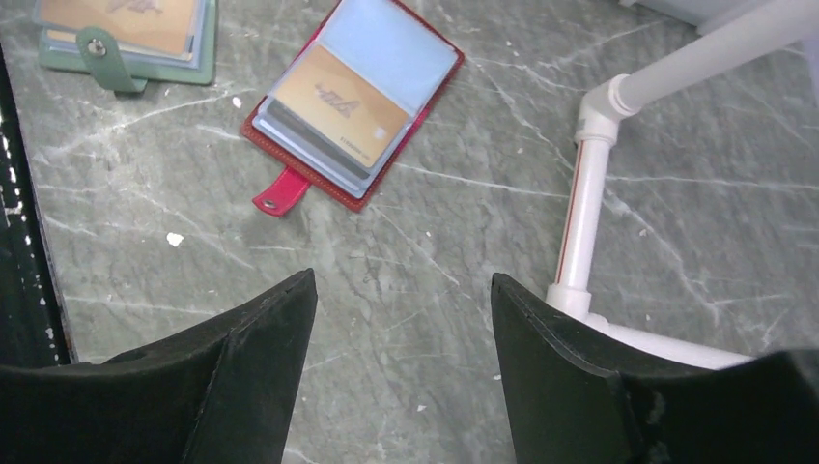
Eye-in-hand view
Query: Is the tan-orange credit card at (x=323, y=91) positioned less than 20 inches from the arm's fingertips?
Result: yes
